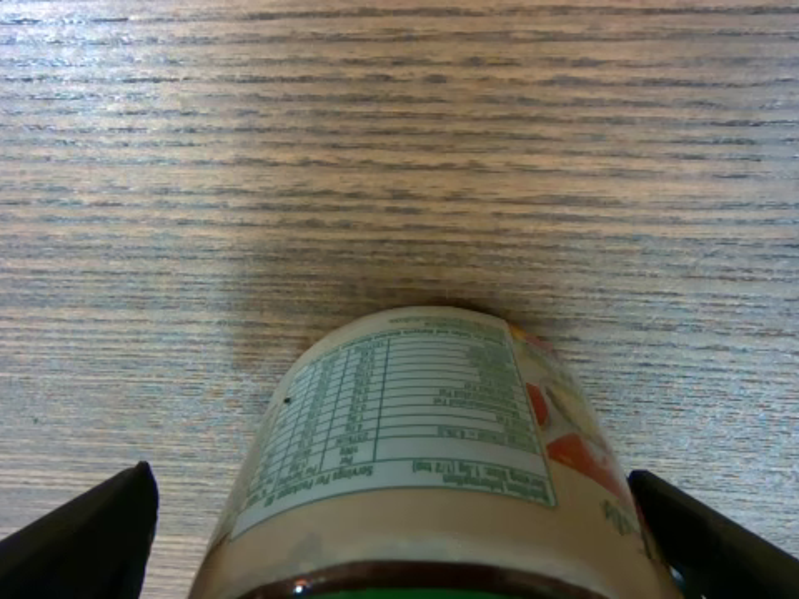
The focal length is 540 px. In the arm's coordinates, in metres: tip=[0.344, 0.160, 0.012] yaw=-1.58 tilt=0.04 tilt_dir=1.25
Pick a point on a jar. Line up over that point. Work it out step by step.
Jar: pixel (418, 450)
Going straight down, the gripper lands at: (391, 414)
Offset right in the image ≈ 0.005 m
Offset up in the image ≈ 0.025 m, after correcting for the viewing angle (in raw pixels, the point is below the landing spot)
Image right, in the arm's axes = (cos(yaw), sin(yaw)) = (cos(-1.58), sin(-1.58)) = (-0.009, -1.000)
Image up, in the arm's axes = (-sin(yaw), cos(yaw)) = (1.000, -0.009)
Move = offset right × image right + offset up × image up = 0.005 × (-0.009, -1.000) + 0.025 × (1.000, -0.009) = (0.025, -0.005) m
Target = tip + move = (0.344, 0.160) + (0.025, -0.005) = (0.369, 0.155) m
Distance to move = √(0.025² + (-0.005)²) = 0.025 m
Lined up already (within 0.02 m)? 0.025 ≥ 0.02, so no
